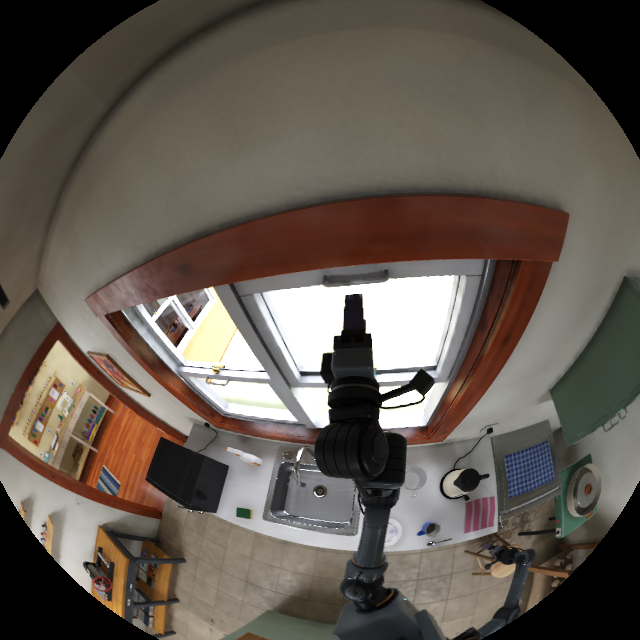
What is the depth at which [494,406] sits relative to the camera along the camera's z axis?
614 mm

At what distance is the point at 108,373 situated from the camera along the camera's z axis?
1145 mm

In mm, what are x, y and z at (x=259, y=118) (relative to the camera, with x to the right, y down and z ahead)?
(-78, -261, 184)

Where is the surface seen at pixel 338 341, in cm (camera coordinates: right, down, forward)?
(2.3, 2.7, 26.4)

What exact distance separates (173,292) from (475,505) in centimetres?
155.4

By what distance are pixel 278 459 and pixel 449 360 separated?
3.675 feet

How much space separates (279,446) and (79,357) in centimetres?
196.0

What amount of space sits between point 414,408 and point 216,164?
2433 millimetres

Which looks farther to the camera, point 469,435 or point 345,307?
point 469,435

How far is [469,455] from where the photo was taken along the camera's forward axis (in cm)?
84.3

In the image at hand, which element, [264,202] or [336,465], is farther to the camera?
[264,202]

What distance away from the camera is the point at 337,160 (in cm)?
22.1

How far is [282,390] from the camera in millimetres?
759

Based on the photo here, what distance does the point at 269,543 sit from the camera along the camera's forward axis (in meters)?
1.195

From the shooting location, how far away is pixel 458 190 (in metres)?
0.214

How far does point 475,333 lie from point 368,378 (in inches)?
15.12

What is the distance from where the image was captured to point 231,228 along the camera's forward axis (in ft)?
0.919

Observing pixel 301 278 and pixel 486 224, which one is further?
pixel 301 278

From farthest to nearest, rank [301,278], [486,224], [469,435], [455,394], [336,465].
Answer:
[469,435]
[455,394]
[301,278]
[486,224]
[336,465]

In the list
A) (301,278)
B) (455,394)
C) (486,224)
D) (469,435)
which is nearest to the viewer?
(486,224)

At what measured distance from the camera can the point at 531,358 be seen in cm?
40.8

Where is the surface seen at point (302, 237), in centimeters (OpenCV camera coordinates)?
(-2.4, -11.3, 28.1)

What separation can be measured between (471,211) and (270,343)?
55.1 cm
